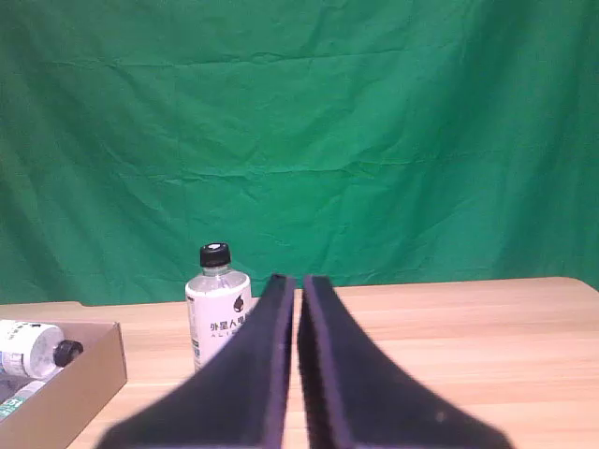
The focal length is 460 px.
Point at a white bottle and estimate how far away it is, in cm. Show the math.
Pixel: (217, 305)
Opposite edges: (187, 308), (251, 299)
Apparent span = √((251 - 187)² + (308 - 299)²) = 65 px
Actual span ≈ 6.3 cm
Distance from the camera = focal length × actual span / apparent span = 460 × 6.3 / 65 = 44.6 cm
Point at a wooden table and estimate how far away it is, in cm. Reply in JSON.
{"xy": [468, 346], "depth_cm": 61.2}
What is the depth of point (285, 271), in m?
1.149
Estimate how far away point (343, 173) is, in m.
1.082
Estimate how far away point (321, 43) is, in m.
1.036
